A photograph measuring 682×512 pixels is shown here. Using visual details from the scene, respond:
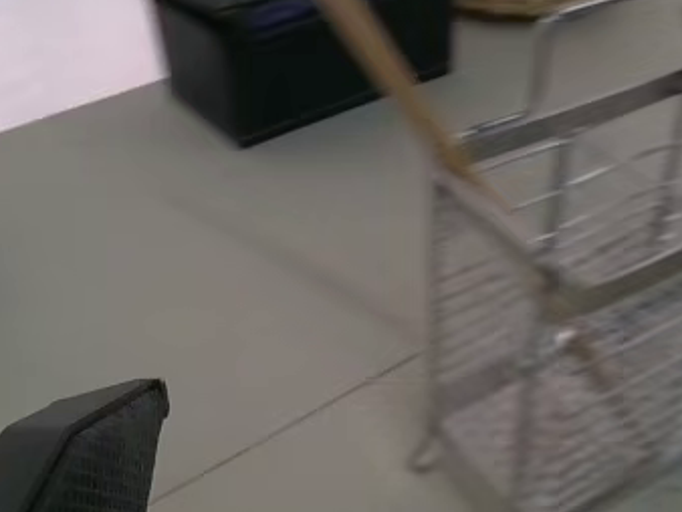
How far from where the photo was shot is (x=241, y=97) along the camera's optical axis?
56.5cm

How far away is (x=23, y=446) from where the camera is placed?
0.241 feet

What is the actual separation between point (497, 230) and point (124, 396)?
16.8cm

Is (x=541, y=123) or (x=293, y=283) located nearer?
(x=541, y=123)

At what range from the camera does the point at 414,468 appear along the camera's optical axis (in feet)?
1.096

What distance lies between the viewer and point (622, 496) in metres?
0.312

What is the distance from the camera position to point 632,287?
8.47 inches

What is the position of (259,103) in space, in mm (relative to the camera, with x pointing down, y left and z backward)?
(-106, 56, -575)

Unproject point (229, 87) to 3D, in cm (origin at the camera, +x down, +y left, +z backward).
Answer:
(-11.4, 7.5, -55.9)

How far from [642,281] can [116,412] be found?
6.65 inches

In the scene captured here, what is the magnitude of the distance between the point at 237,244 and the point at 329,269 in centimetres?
6.4

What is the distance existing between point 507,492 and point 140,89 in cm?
48.4

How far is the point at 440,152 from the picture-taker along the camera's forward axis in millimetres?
250

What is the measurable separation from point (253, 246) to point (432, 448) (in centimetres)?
18.6

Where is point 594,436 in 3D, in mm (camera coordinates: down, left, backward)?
(77, -108, -329)

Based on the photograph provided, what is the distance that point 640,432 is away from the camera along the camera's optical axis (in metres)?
0.331

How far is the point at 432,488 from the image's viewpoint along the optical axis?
1.066 ft

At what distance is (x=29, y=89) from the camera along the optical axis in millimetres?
759

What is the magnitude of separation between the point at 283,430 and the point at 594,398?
5.51 inches
